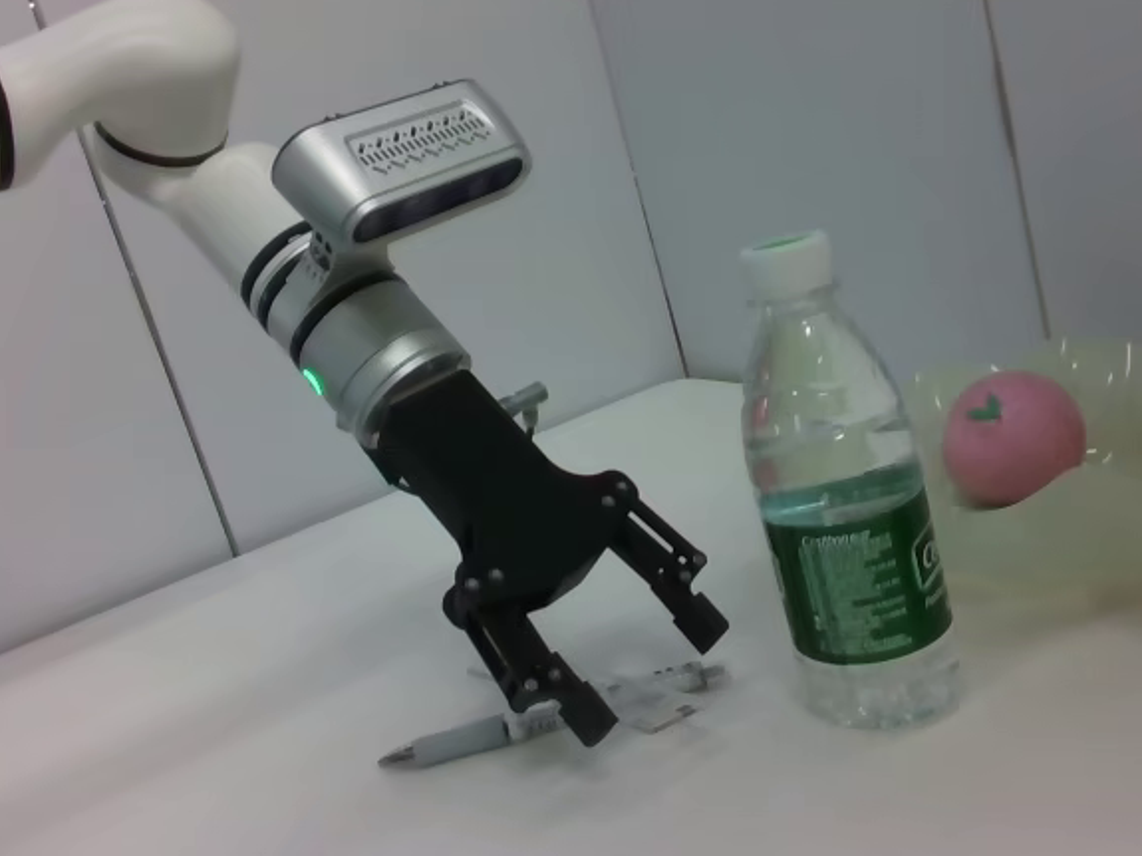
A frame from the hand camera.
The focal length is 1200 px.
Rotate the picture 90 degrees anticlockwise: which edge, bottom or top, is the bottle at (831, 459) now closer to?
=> top
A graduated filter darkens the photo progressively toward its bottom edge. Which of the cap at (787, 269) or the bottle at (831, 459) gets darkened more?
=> the bottle
